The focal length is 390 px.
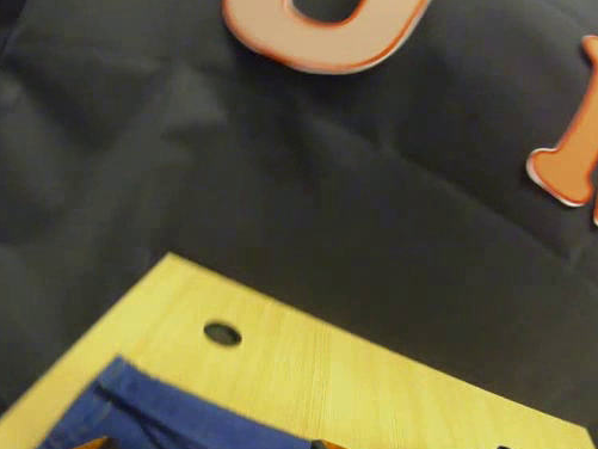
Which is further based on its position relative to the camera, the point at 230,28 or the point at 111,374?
the point at 230,28

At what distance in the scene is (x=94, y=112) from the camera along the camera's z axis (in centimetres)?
50.4

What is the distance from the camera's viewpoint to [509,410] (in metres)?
0.653

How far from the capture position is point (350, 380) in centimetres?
54.5

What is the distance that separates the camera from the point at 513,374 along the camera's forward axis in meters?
0.653

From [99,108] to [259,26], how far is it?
0.273 meters

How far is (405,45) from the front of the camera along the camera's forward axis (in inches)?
17.02

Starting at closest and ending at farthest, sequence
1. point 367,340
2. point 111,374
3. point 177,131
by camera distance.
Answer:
point 111,374
point 177,131
point 367,340

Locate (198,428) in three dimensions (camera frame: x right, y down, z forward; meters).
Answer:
(-0.098, 0.240, 0.336)

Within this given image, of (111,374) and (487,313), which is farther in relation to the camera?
(487,313)

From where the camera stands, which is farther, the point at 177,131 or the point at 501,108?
the point at 177,131

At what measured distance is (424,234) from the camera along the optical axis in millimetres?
555

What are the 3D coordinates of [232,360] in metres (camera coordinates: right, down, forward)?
(-0.086, 0.205, 0.475)

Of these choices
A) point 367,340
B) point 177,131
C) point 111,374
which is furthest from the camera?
point 367,340

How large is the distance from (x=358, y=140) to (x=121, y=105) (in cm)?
34.8

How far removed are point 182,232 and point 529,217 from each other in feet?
1.842

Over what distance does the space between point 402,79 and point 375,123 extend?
8.0cm

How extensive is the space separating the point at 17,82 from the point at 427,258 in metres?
0.692

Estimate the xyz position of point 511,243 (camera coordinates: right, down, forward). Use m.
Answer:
(0.333, 0.017, 0.531)

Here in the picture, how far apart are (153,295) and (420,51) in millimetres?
544

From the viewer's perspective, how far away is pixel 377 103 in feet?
1.566

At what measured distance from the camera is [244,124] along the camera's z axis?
1.708ft

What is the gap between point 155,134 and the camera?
0.541 m
